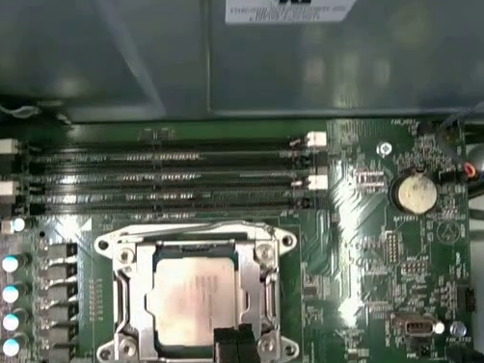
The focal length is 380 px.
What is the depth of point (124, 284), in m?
0.190
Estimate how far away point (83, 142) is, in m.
0.196
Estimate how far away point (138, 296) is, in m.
0.189
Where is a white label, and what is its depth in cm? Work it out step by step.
Pixel: (264, 3)
Edges: (226, 4), (353, 4)
Span in pixels = 353 - 226 = 127 px
Physical span ~ 3.0 cm
Distance = focal length * physical span / span in pixels = 380 * 3.0 / 127 = 9.0 cm
